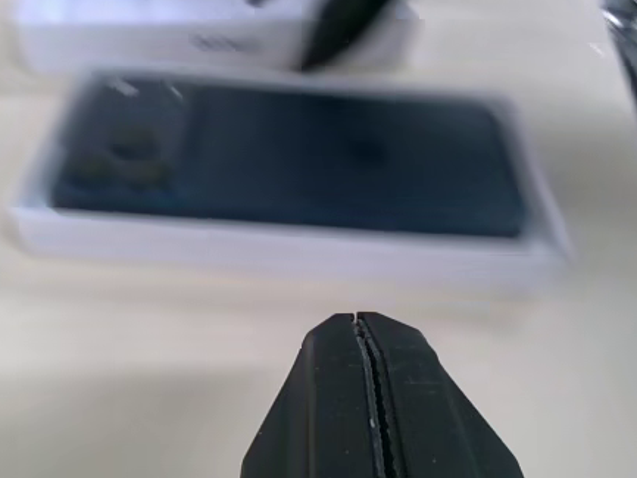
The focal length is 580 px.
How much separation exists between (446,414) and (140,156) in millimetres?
151

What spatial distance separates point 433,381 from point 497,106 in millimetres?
186

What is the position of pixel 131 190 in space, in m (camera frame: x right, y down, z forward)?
(-0.058, -0.015, 0.180)

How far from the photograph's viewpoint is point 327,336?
0.266ft

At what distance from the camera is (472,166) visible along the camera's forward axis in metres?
0.20

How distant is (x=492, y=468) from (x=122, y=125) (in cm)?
17.4

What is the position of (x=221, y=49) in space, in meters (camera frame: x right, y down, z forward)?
(-0.043, -0.084, 0.264)

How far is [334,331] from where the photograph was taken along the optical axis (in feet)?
0.27

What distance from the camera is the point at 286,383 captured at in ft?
0.25

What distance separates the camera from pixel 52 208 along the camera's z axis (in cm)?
17.7

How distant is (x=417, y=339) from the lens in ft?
0.26

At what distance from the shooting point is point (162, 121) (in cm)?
20.3

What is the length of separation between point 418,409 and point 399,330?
17 mm

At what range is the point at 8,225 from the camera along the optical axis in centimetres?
19.5

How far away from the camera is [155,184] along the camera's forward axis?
0.18m

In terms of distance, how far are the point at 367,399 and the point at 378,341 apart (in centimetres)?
1.2

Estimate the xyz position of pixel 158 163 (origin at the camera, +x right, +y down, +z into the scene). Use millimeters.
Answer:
(-52, -24, 189)

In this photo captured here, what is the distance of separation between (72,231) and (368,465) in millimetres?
147
